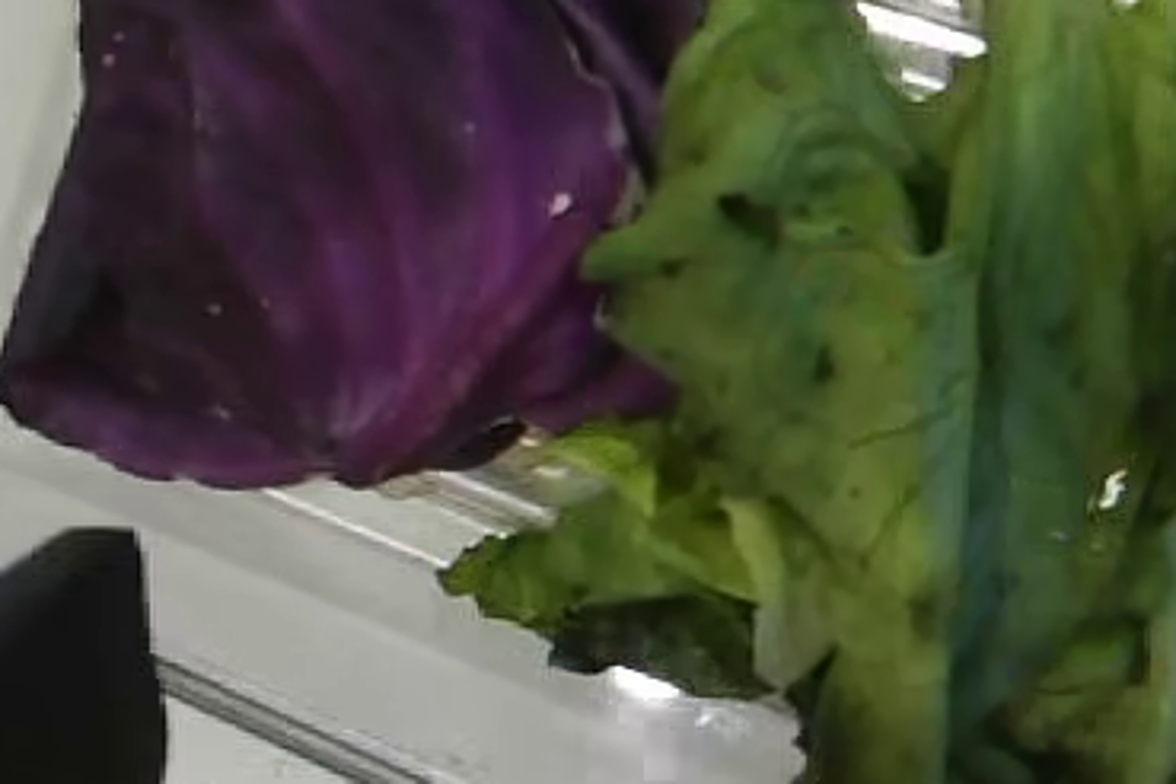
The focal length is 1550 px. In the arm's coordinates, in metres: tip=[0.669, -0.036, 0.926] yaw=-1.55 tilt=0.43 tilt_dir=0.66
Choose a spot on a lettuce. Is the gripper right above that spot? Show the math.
Lettuce: at (1015, 371)
Where the gripper would land: (828, 504)
Offset right in the image: about 0.019 m
Offset up in the image: about 0.014 m
Image right, in the arm's axes = (cos(yaw), sin(yaw)) = (cos(-1.55), sin(-1.55)) = (0.021, -1.000)
Image up, in the arm's axes = (-sin(yaw), cos(yaw)) = (1.000, 0.021)
Move = offset right * image right + offset up * image up = 0.019 * (0.021, -1.000) + 0.014 * (1.000, 0.021) = (0.014, -0.019) m
New position = tip + move = (0.669, -0.036) + (0.014, -0.019) = (0.683, -0.055) m
Length of the move = sqrt(0.014^2 + (-0.019)^2) = 0.024 m
Lined up (within 0.02 m)? 0.024 >= 0.02, so no
